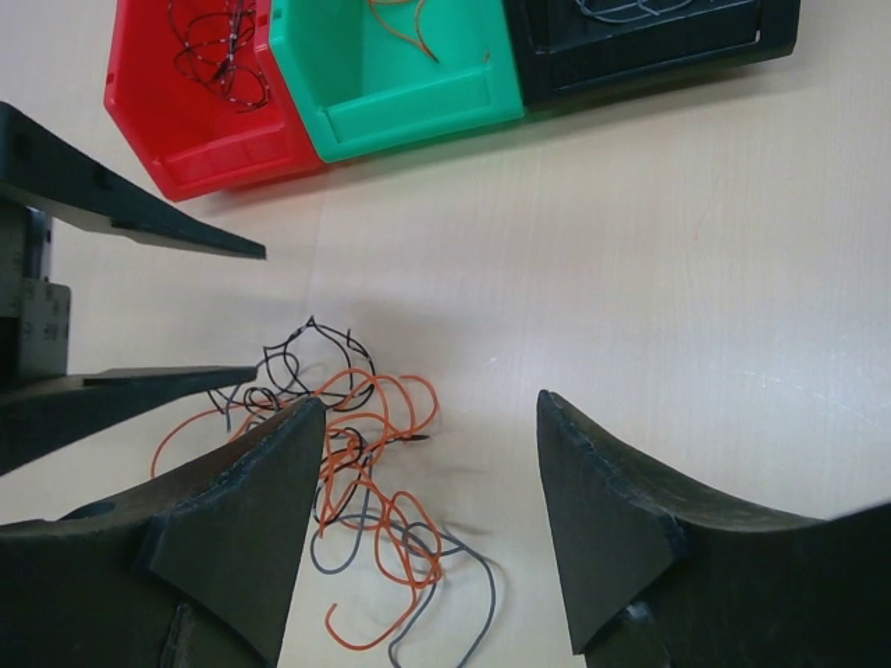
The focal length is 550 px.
Q: Suppose the lens faces north horizontally: is the red bin @ (184, 149) more to the east or west of the image centre?
A: west
Q: If this photo were rotated 90 degrees clockwise, would the red bin @ (184, 149) end up nearer the top or bottom?
A: top
